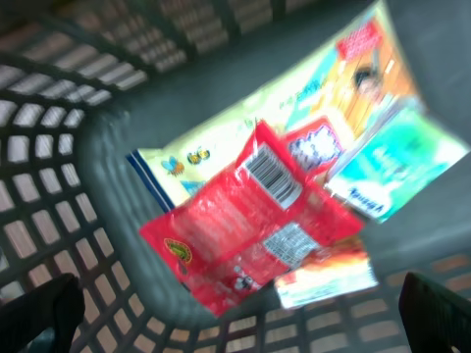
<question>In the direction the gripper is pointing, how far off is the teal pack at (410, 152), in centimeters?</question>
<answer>around 12.0 centimeters</answer>
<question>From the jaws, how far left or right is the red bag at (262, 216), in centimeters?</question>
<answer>1.5 centimeters right</answer>
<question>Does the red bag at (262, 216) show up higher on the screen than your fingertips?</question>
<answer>yes</answer>
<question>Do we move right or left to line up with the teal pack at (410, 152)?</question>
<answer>right</answer>
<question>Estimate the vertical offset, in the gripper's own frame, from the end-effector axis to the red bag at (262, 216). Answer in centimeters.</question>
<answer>5.5 centimeters down</answer>
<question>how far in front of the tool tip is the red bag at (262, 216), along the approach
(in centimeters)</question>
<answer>around 12.4 centimeters</answer>
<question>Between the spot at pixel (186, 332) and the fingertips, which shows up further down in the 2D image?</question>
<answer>the spot at pixel (186, 332)</answer>
